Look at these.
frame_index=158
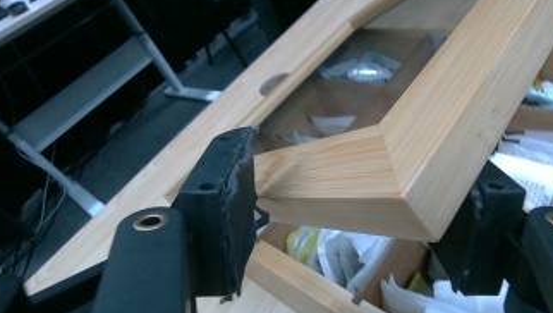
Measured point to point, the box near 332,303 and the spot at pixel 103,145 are 222 cm apart.
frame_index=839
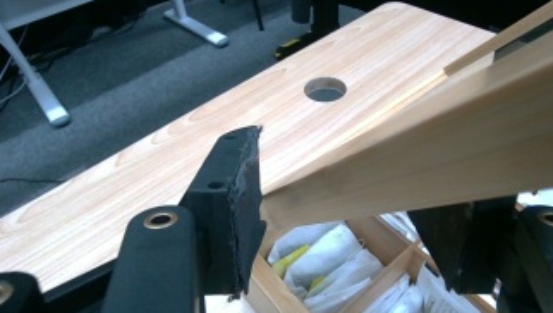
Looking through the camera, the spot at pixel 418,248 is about 20 cm away.
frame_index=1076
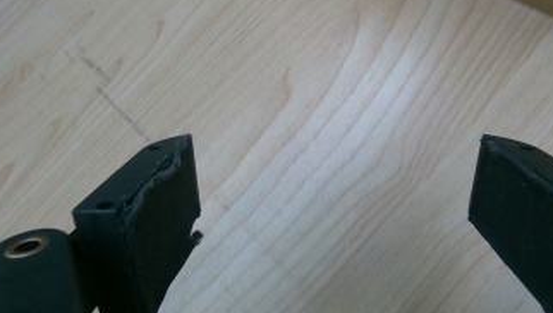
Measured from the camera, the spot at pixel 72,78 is 24 cm away.
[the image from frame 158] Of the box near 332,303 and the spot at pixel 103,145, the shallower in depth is the box near 332,303.
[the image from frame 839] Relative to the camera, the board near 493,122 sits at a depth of 5 cm.
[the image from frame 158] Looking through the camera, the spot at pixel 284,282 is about 20 cm away.
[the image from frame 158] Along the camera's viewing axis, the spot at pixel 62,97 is 182 cm out.
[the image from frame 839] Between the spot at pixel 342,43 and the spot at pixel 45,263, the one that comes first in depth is the spot at pixel 45,263.
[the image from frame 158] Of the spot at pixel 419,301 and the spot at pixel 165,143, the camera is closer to the spot at pixel 419,301.
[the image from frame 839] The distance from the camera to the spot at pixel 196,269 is 6 cm.
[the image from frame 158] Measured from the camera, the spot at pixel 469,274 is 8 cm away.
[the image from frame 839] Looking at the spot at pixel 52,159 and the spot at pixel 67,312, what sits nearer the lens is the spot at pixel 67,312.
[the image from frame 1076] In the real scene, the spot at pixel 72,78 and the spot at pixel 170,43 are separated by 7 cm, point to point.
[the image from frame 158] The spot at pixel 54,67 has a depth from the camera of 185 cm.
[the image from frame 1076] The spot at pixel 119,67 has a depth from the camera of 23 cm.
